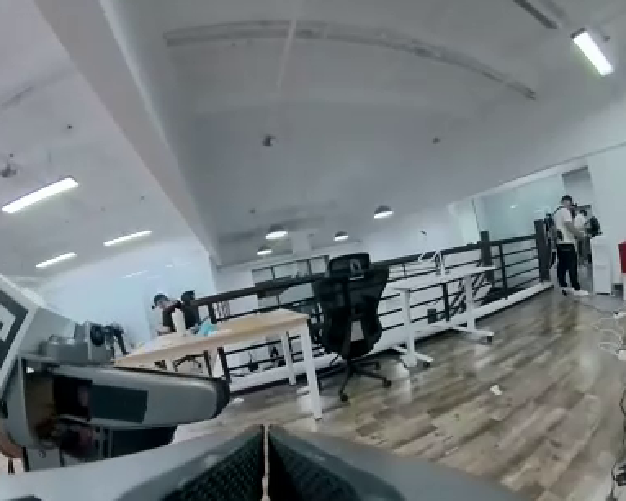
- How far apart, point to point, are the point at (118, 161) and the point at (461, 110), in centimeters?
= 586.8
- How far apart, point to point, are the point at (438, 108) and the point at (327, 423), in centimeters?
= 484.4
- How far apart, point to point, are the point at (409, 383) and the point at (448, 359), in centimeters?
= 59.8
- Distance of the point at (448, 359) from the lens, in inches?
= 83.0
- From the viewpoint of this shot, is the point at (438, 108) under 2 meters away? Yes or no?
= no
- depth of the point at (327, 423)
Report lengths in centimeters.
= 141.9
